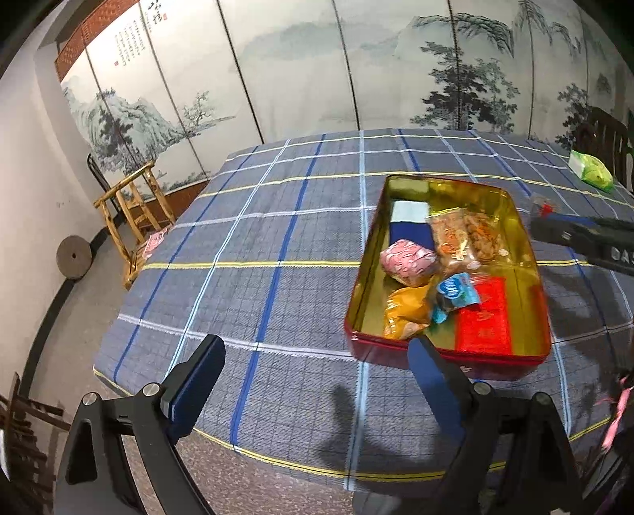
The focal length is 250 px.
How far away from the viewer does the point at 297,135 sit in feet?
3.747

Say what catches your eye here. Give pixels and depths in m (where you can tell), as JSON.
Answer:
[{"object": "tin", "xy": [447, 356]}, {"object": "grey-blue tablecloth", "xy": [254, 254], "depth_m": 0.329}, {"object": "red packet", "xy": [485, 322], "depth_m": 0.181}, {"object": "pink-patterned packet", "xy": [407, 260], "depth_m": 0.212}]

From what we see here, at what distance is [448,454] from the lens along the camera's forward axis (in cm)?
12.4

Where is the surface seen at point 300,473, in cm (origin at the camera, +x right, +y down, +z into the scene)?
(-1.3, 17.1, 14.1)

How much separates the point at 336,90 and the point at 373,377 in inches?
45.34

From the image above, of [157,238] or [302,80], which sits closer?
[302,80]

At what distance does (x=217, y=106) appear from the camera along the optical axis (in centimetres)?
106.1

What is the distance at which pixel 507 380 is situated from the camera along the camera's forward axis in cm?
14.8

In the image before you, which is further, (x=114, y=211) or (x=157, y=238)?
(x=114, y=211)

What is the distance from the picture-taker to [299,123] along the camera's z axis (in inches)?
43.14

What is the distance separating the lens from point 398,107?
94.9cm

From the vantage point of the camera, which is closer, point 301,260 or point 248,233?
point 301,260

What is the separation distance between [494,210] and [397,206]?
0.485 feet

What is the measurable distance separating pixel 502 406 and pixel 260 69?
1.296 m

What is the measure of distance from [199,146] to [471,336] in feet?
5.159

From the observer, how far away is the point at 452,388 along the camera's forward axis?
0.066 meters

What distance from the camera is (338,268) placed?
282 millimetres

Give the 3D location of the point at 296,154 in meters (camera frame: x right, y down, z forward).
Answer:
(-0.049, -0.253, 0.566)
